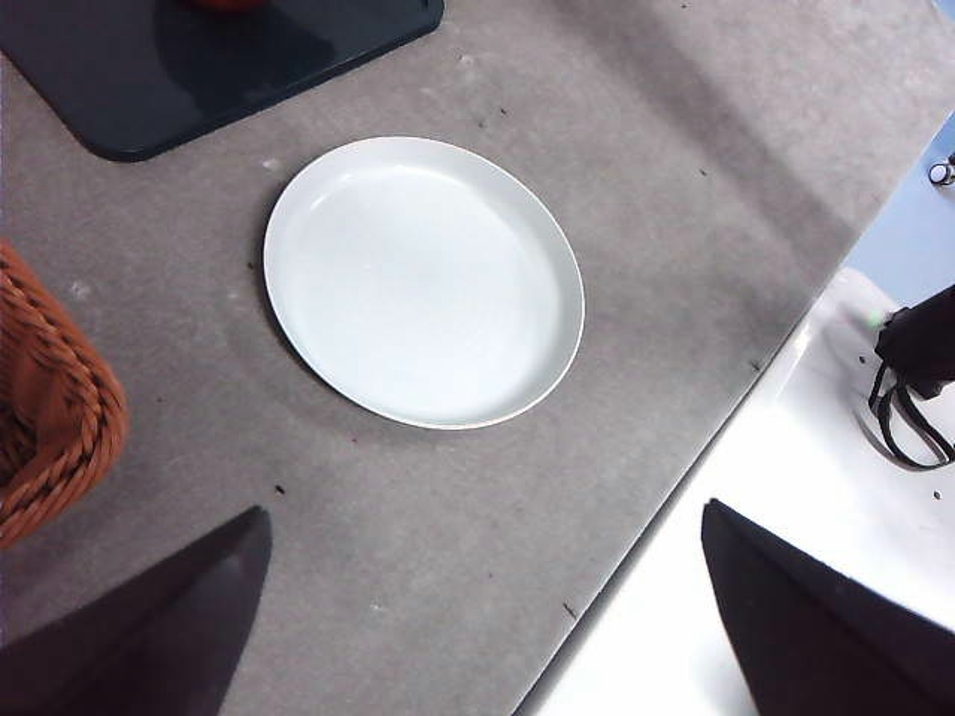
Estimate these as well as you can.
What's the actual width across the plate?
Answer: 188 millimetres.
